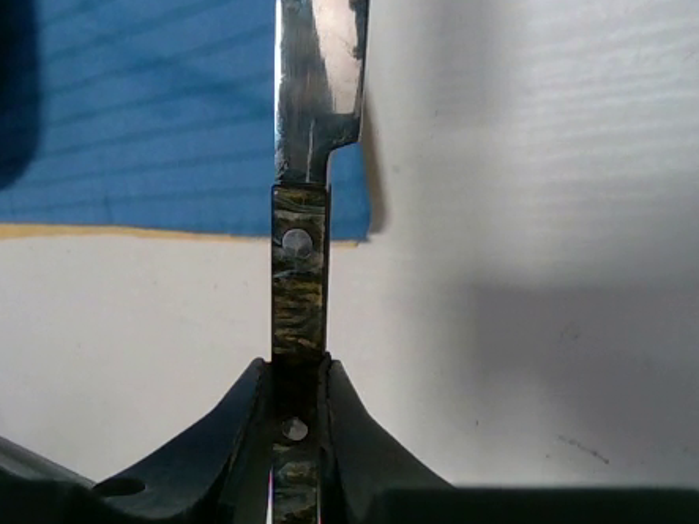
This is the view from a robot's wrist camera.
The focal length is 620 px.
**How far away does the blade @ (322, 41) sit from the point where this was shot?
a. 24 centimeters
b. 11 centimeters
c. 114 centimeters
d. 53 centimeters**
b. 11 centimeters

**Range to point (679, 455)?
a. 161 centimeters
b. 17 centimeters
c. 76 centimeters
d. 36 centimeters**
b. 17 centimeters

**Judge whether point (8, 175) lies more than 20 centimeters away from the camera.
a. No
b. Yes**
b. Yes

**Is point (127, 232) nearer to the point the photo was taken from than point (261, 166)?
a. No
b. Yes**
a. No

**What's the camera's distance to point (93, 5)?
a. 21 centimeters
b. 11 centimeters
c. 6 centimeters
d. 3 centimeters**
a. 21 centimeters

